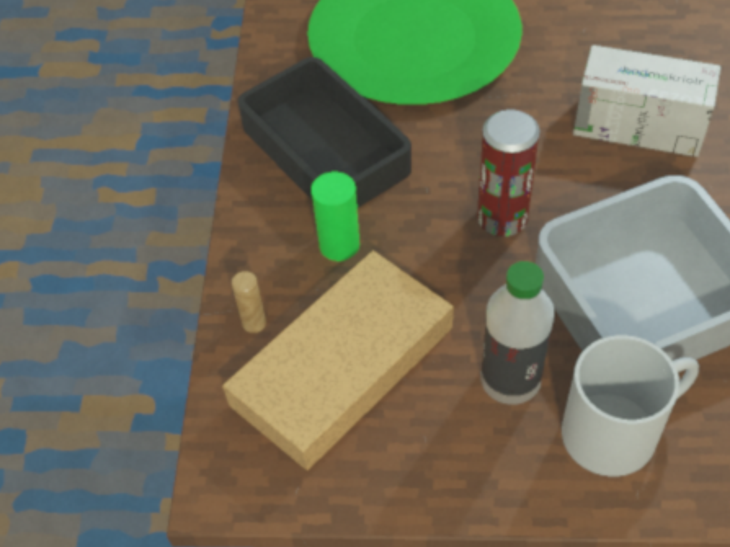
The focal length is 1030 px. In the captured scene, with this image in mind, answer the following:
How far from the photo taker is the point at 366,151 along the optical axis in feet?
3.78

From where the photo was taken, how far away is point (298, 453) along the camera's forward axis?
90.9 cm

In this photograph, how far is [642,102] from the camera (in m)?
1.09

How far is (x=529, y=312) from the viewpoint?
855 millimetres

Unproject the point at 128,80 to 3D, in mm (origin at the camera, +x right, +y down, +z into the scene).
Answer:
(-588, -476, 2620)

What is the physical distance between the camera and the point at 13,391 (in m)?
2.10

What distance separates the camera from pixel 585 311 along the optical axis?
37.40 inches

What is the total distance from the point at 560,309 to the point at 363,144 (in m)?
0.30

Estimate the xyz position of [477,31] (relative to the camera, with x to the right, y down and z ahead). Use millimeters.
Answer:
(135, -287, 1255)

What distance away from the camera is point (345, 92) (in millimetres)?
1162

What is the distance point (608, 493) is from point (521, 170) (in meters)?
0.31

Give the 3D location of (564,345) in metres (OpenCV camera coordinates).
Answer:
(0.192, 0.069, 0.993)

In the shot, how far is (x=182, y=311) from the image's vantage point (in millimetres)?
2194

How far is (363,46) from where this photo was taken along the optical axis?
1.25 m

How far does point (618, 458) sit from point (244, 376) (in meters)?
0.34

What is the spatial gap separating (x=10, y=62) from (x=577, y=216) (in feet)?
6.73
